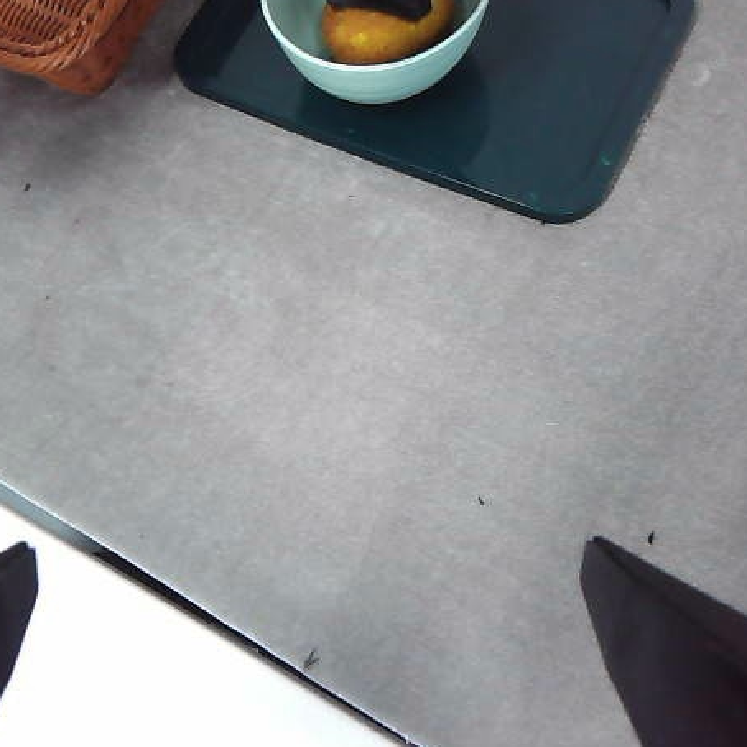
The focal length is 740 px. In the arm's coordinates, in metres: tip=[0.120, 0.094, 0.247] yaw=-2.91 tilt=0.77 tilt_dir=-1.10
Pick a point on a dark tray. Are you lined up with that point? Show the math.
Dark tray: pixel (528, 129)
Going straight down, the gripper lands at: (421, 633)
Gap right in the image: about 0.070 m
Gap up in the image: about 0.257 m
Image right, in the arm's axes = (cos(yaw), sin(yaw)) = (cos(-2.91), sin(-2.91)) = (-0.973, -0.230)
Image up, in the arm's axes = (-sin(yaw), cos(yaw)) = (0.230, -0.973)
Move = gap right * image right + gap up * image up = 0.070 * (-0.973, -0.230) + 0.257 * (0.230, -0.973) = (-0.009, -0.266) m
Target = tip + move = (0.120, 0.094) + (-0.009, -0.266) = (0.111, -0.172) m
Length of the move = sqrt((-0.009)^2 + (-0.266)^2) = 0.266 m
Lined up (within 0.02 m)? 0.266 >= 0.02, so no
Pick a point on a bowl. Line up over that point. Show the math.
Bowl: pixel (352, 76)
Going straight down, the gripper lands at: (421, 633)
Gap right in the image: about -0.016 m
Gap up in the image: about 0.258 m
Image right, in the arm's axes = (cos(yaw), sin(yaw)) = (cos(-2.91), sin(-2.91)) = (-0.973, -0.230)
Image up, in the arm's axes = (-sin(yaw), cos(yaw)) = (0.230, -0.973)
Move = gap right * image right + gap up * image up = -0.016 * (-0.973, -0.230) + 0.258 * (0.230, -0.973) = (0.075, -0.247) m
Target = tip + move = (0.120, 0.094) + (0.075, -0.247) = (0.195, -0.153) m
Length of the move = sqrt(0.075^2 + (-0.247)^2) = 0.258 m
Lined up to begin with (within 0.02 m)? 0.258 >= 0.02, so no
